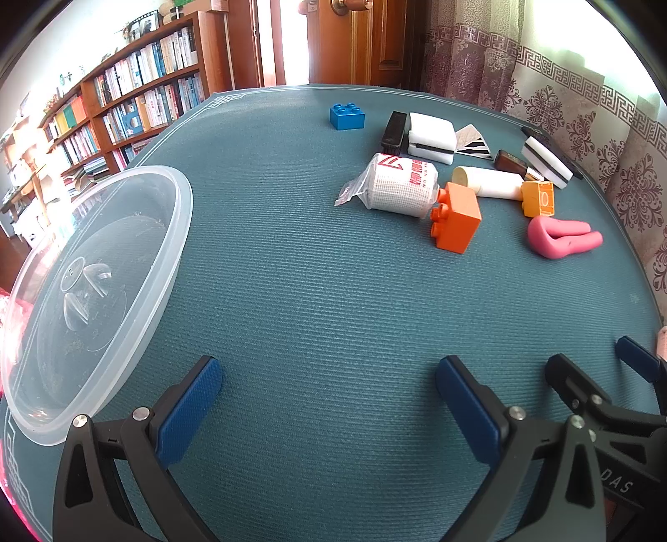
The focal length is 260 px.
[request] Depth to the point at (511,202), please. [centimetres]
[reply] about 18 centimetres
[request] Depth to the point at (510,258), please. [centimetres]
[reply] about 14 centimetres
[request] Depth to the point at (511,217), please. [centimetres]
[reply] about 17 centimetres
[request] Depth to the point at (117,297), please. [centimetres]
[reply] about 12 centimetres
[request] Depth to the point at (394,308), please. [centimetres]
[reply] about 12 centimetres
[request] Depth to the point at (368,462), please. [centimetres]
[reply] about 9 centimetres
